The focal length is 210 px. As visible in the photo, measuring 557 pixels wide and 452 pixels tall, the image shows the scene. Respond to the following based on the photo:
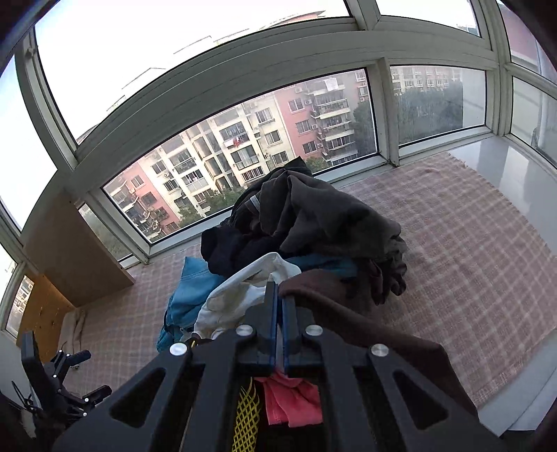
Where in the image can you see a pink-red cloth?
(292, 399)

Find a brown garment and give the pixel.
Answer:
[347,312]

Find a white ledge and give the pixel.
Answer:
[504,163]

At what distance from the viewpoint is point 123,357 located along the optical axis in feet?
1.316

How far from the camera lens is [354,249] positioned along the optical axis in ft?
0.842

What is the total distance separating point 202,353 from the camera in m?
0.071

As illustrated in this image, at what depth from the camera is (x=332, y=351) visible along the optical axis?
0.069m

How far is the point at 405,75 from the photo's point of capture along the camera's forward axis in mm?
427

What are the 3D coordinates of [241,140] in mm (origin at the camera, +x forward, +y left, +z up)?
(523, 99, 239)

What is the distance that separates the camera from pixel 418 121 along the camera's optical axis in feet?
1.775

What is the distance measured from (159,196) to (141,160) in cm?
12.8

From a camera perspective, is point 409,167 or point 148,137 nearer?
point 148,137

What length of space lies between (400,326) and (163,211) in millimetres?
692

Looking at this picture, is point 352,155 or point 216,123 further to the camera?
point 352,155

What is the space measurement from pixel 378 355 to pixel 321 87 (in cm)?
57.7

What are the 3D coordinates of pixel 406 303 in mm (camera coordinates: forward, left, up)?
(316, -227, -129)

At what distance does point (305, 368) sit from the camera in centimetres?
6.7

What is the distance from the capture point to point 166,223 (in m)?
0.644

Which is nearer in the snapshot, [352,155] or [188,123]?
[188,123]

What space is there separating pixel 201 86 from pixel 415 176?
0.603 m
